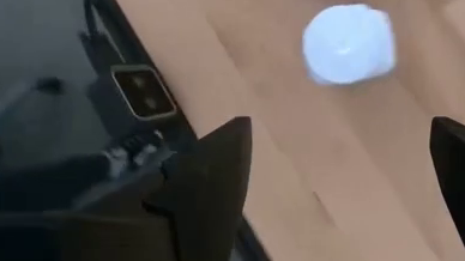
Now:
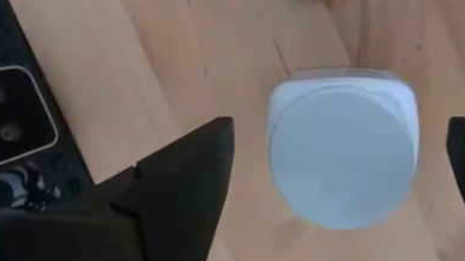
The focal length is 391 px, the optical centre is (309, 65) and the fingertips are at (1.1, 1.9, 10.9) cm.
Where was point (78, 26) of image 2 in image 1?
[177, 35]
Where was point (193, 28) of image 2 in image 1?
[251, 22]
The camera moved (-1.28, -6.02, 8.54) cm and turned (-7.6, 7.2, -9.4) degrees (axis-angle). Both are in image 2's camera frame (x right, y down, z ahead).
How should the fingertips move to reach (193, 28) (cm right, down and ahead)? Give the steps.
In image 1: (251, 22)
Lens distortion: small
Without the rotation = (251, 22) rotated by (7.6, -7.2, 9.4) degrees = (210, -47)
Disparity in y = -47 − 28 = -75 px
Pixels from centre = -47 − 65 = -112 px
Depth = (focal length × move down − pixels from centre × move ahead) ÷ disparity = (391 × (-6.02) − (-112) × 8.54) ÷ (-75) = (-2353.82 − (-956.48)) ÷ (-75) = -1397.34 ÷ (-75) = 18.6 cm
Right of the camera = (x − centre x) × depth ÷ focal length = (193 − 309) × 18.6 ÷ 391 = -5.5 cm
Down from the camera = (y − centre y) × depth ÷ focal length = (28 − 65) × 18.6 ÷ 391 = -1.8 cm
Offset = (right, down, depth) − fingertips = (-5.5, -1.8, 18.6) − (1.1, 1.9, 10.9) = (-6.6, -3.7, 7.7) cm
Between the fingers? no
